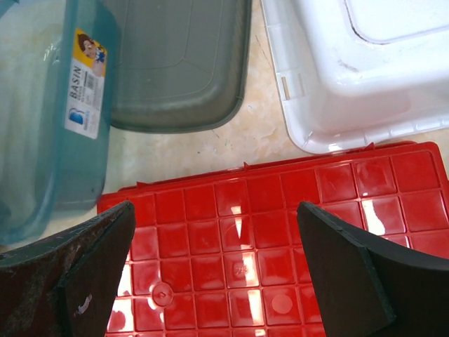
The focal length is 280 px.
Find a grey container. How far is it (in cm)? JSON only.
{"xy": [181, 71], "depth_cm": 37.9}
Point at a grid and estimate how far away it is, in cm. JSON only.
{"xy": [215, 267], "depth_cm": 31.0}
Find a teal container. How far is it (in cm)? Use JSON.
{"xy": [69, 164], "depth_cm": 31.2}
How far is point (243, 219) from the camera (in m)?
0.311
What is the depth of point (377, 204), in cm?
28.2
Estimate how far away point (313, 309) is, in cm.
28.1
